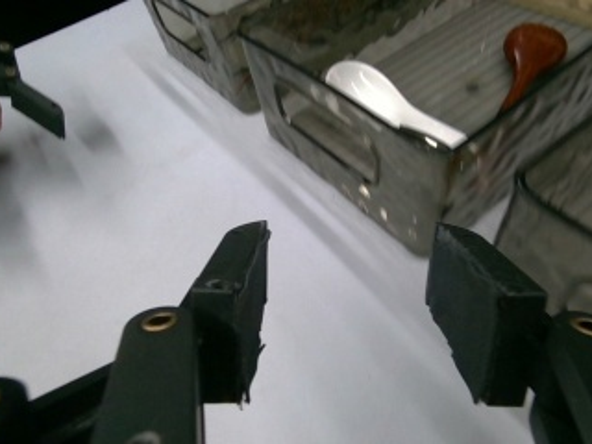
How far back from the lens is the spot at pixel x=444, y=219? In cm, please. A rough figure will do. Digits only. 18
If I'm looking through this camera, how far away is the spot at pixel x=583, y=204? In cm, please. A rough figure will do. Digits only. 21
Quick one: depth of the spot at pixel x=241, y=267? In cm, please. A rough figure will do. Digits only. 8
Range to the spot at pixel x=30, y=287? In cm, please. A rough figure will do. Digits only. 25
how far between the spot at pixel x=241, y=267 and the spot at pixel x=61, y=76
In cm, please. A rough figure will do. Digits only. 42
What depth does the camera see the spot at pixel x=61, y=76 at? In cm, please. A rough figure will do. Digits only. 40
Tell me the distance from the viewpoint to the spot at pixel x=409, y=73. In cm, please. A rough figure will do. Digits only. 30
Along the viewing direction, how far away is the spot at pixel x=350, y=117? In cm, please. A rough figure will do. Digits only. 18
